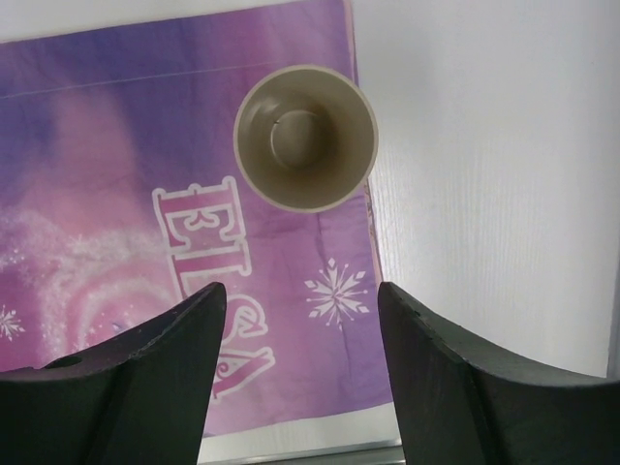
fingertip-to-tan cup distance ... 227 millimetres
